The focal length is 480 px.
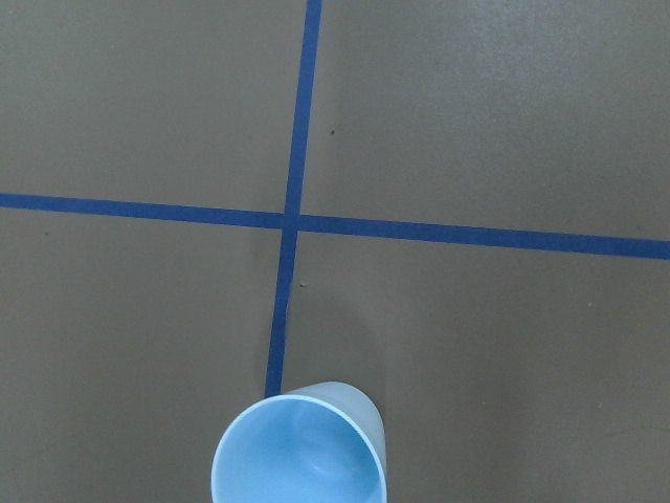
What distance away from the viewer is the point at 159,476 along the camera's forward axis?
30.7 centimetres

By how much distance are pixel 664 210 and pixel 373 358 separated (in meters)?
0.178

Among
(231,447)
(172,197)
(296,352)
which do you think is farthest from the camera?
(172,197)

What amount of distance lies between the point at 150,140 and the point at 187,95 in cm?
3.9

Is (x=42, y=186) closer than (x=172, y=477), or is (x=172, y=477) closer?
(x=172, y=477)

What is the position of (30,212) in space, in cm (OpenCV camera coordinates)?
(-21.4, -2.6, 33.9)

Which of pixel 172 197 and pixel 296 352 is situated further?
pixel 172 197

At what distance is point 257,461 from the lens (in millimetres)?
245

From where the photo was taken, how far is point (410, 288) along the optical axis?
0.927 feet

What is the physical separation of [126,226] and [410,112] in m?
0.200

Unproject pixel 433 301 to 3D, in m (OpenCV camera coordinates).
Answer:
(0.057, 0.030, 0.280)

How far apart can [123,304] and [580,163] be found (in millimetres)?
294

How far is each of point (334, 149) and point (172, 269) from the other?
0.130 m

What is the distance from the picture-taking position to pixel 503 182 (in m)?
0.276

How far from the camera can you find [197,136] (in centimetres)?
31.7

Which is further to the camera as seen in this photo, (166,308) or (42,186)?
(42,186)

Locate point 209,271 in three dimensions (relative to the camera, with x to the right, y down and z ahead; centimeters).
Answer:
(-8.0, 1.4, 30.9)

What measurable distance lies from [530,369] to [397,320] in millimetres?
77

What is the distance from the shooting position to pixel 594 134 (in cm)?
26.8

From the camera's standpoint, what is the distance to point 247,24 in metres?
0.315

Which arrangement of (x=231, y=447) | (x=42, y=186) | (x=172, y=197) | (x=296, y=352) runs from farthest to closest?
(x=42, y=186), (x=172, y=197), (x=296, y=352), (x=231, y=447)

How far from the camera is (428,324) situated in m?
0.279

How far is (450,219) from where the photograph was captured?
0.281 meters
